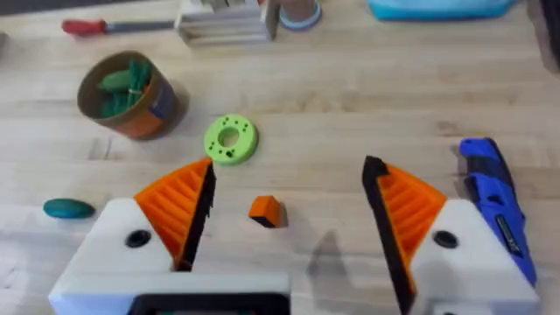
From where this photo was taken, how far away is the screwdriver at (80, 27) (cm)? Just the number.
72.0

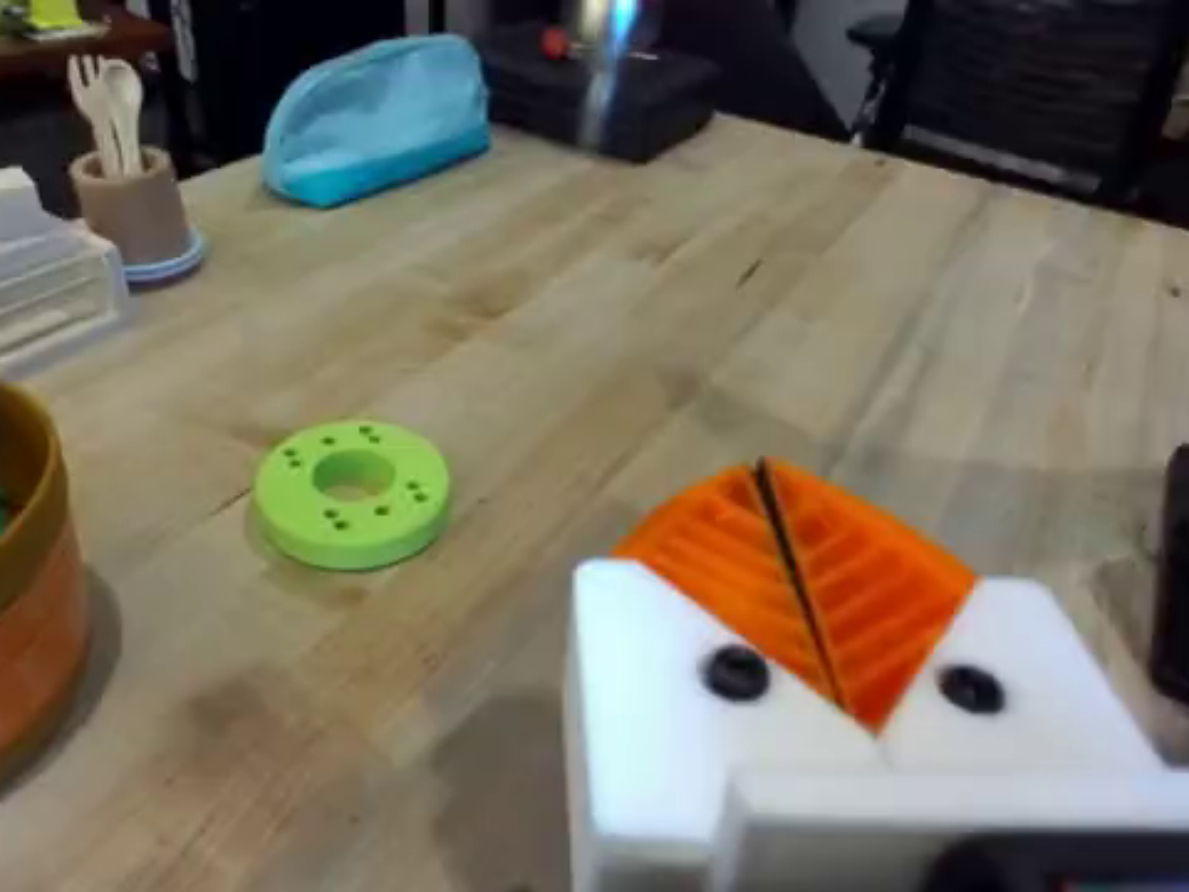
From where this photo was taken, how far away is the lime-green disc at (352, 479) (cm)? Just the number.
43.1

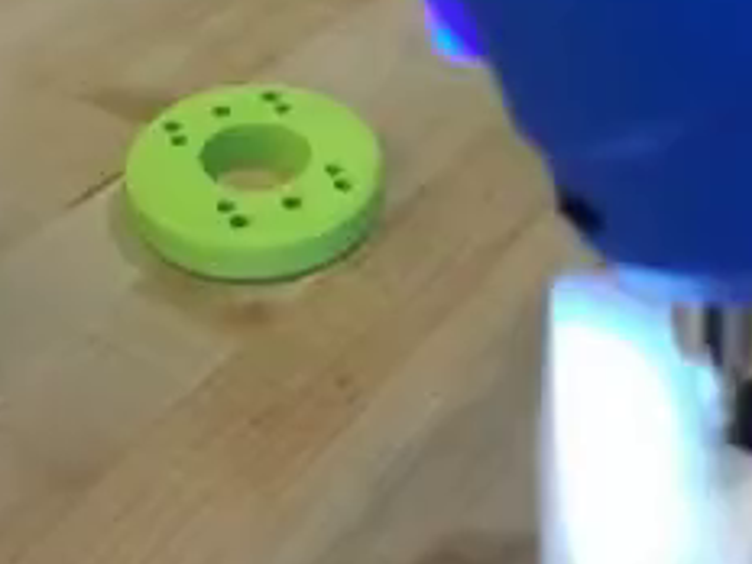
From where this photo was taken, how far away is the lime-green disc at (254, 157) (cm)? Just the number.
42.9

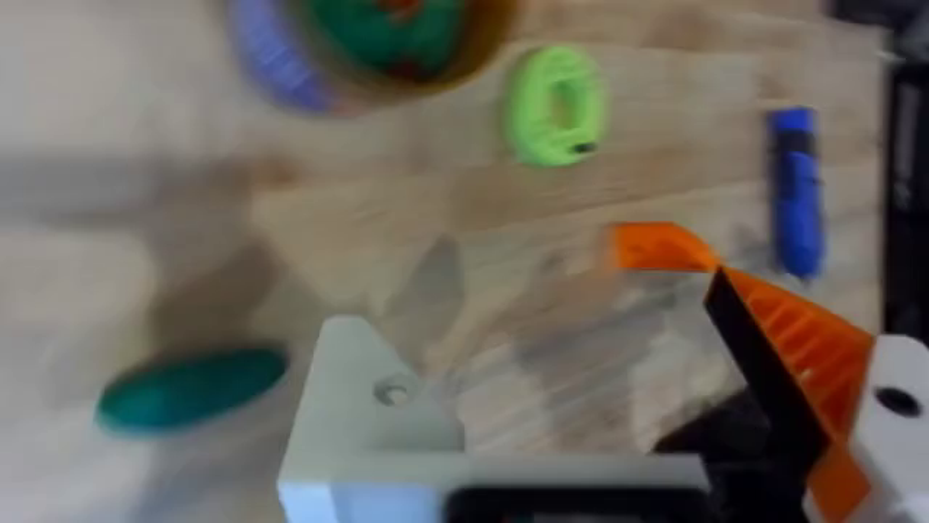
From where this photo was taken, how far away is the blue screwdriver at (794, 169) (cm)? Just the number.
60.2

